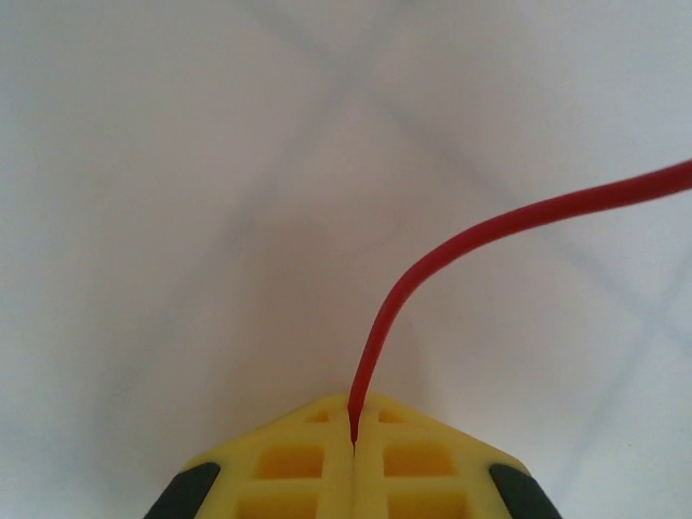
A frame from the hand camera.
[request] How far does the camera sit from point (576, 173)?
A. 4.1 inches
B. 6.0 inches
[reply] A
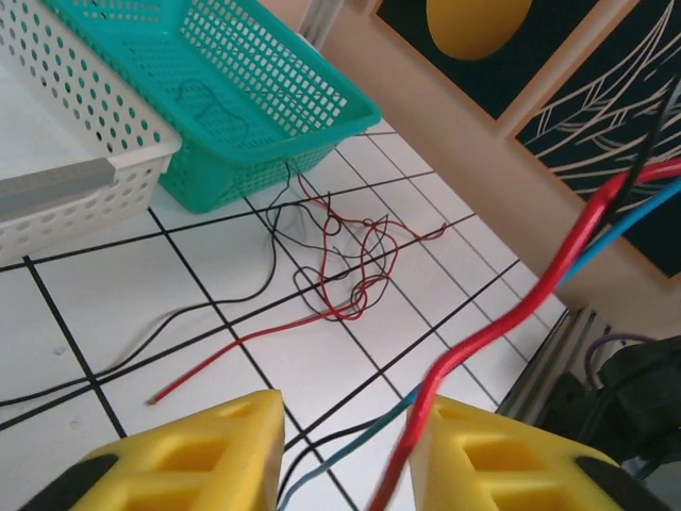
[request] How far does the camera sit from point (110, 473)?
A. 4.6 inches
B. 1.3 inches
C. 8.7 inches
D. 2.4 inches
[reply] D
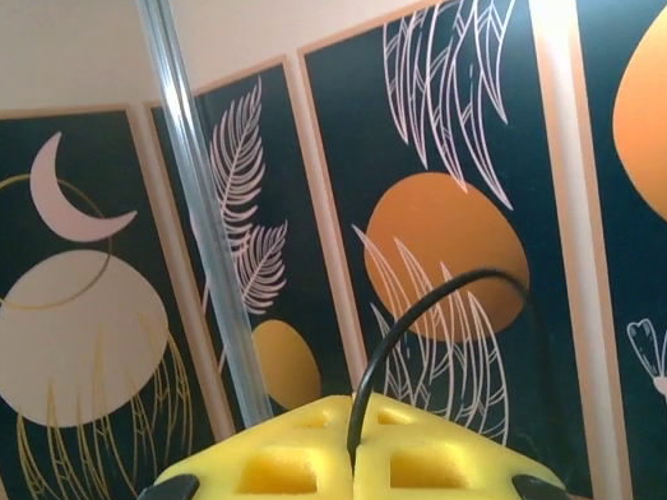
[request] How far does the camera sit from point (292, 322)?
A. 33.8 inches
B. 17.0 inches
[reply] A
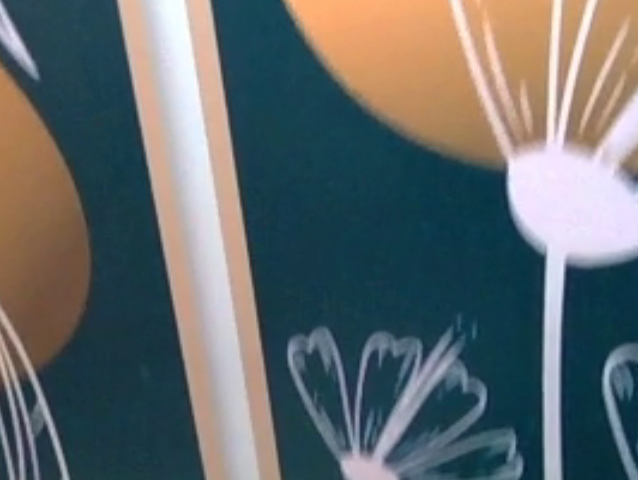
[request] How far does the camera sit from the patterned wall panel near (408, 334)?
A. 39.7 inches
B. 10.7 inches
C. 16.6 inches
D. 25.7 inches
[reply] C
